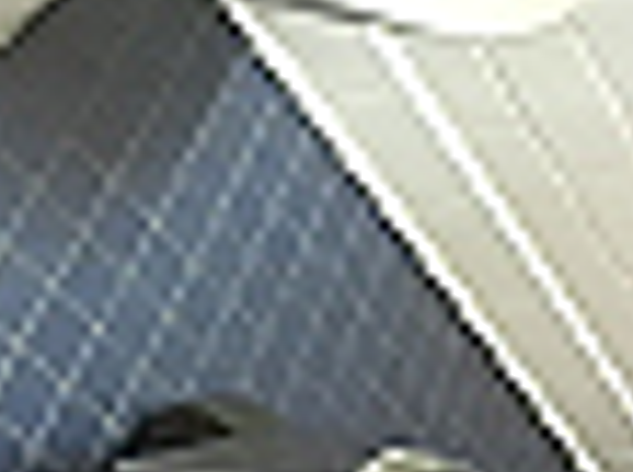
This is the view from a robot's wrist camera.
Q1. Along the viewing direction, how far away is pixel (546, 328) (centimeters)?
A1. approximately 113.3 centimeters

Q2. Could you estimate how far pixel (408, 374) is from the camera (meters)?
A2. approximately 1.057 meters

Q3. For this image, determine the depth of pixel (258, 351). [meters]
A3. approximately 0.891 meters

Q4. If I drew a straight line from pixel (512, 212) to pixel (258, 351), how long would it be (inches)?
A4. approximately 11.4 inches

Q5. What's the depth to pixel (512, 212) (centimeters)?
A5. approximately 101.1 centimeters

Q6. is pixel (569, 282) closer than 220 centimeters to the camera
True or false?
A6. true

